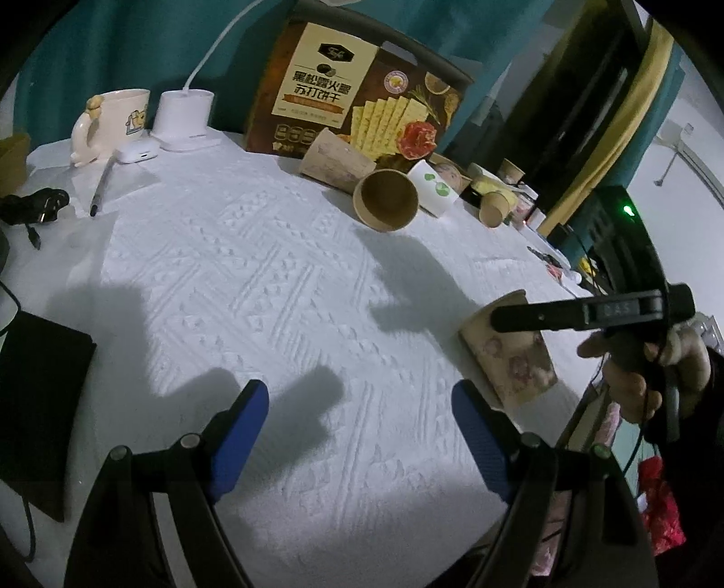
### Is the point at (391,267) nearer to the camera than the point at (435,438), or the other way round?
It looks like the point at (435,438) is nearer.

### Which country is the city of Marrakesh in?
Marrakesh is in Morocco.

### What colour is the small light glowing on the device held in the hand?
The small light is green.

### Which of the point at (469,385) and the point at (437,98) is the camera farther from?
Looks like the point at (437,98).

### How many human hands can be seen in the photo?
One human hand can be seen.

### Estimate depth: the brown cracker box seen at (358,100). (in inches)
It's about 13.0 inches away.

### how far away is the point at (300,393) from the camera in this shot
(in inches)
6.0 inches from the camera.

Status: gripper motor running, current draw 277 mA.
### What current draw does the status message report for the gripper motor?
The reported current draw is 277 mA.

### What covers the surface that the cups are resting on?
A white, textured cloth covers it.

